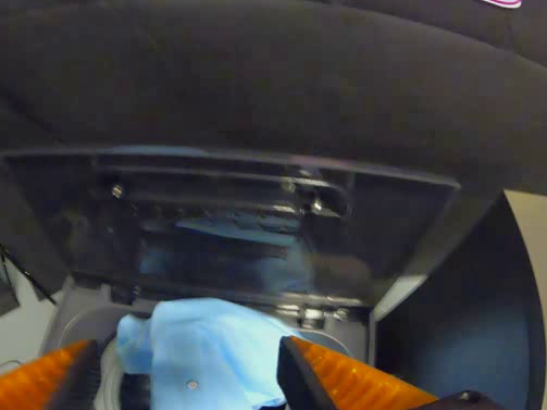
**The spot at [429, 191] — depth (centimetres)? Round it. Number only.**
25

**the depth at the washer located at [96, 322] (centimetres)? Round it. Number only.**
36

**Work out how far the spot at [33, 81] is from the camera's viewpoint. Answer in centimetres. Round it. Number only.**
49

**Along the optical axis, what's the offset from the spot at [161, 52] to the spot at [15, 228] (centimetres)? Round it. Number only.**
38

